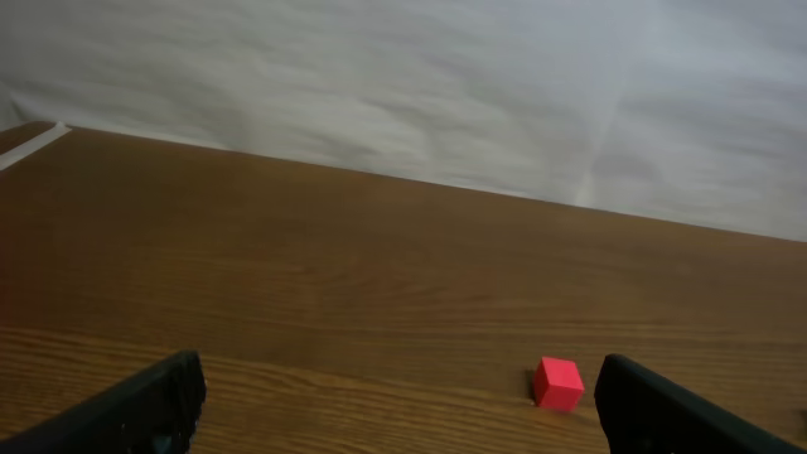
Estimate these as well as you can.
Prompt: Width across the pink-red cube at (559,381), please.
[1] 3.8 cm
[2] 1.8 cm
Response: [1] 3.8 cm

